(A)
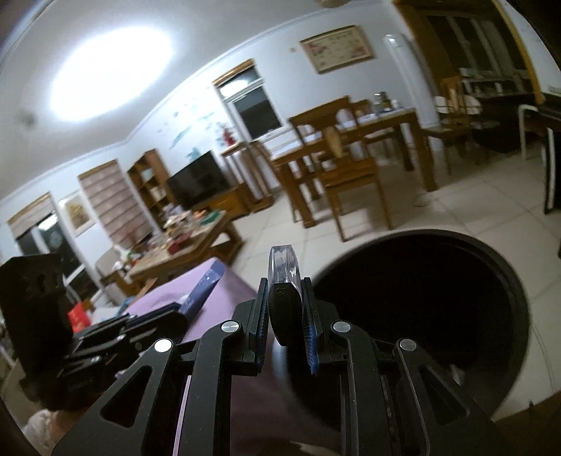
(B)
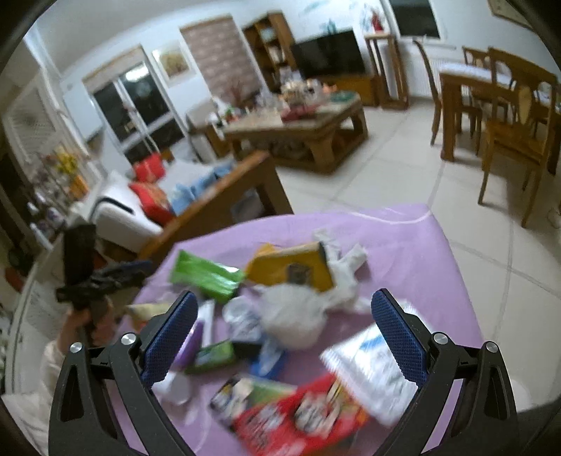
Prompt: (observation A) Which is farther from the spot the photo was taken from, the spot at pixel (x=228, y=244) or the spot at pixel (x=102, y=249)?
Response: the spot at pixel (x=102, y=249)

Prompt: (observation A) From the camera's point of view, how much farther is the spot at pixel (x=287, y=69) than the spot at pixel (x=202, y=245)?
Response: 0.77 metres

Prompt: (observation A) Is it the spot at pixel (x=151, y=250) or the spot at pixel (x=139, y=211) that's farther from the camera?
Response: the spot at pixel (x=139, y=211)

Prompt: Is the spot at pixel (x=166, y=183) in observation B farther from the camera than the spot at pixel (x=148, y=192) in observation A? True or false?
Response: false

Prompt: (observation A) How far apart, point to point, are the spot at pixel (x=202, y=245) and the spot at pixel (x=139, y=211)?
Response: 2.97 metres

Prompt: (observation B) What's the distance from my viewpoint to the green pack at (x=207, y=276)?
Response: 0.35 metres

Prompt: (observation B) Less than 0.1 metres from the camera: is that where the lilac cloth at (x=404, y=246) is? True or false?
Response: false

